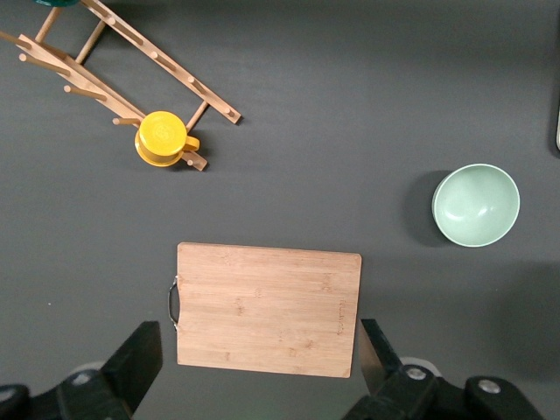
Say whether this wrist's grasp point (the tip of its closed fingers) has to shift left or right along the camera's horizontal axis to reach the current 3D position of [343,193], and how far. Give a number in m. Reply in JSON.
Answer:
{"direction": "right", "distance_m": 0.117}

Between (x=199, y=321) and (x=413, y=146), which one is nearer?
(x=413, y=146)

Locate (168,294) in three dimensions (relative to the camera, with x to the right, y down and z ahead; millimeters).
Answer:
(-215, 152, 635)

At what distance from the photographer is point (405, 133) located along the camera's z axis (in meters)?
0.576

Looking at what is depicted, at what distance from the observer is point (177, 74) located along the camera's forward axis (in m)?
0.539

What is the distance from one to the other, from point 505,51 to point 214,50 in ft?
1.571

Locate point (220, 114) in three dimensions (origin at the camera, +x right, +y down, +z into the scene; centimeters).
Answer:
(-10.6, -17.1, 58.3)

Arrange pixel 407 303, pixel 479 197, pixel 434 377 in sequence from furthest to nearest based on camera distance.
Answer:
pixel 407 303, pixel 479 197, pixel 434 377

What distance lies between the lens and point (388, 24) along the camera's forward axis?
55.1cm

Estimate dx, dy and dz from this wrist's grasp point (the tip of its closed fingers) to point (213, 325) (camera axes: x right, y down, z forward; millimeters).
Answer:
(-118, 146, 468)

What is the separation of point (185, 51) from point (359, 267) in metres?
0.476

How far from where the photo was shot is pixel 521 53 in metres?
0.549

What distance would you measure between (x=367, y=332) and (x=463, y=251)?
0.549 metres

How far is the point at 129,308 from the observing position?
644 mm

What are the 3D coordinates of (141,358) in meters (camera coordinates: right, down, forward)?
(-0.054, 0.055, 0.129)

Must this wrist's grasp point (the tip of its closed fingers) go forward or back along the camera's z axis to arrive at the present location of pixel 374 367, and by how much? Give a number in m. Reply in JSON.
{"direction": "back", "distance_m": 0.040}

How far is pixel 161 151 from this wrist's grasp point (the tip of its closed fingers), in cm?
39.5

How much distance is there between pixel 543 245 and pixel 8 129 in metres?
0.975

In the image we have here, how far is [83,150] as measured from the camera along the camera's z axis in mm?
603

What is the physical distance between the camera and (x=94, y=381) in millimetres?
103

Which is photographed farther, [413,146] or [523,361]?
[523,361]

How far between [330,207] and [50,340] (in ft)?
1.981

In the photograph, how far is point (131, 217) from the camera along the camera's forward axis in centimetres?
61.7

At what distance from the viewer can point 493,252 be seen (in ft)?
1.966

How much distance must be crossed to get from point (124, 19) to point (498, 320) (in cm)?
84.6

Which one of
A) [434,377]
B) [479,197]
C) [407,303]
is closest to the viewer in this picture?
[434,377]
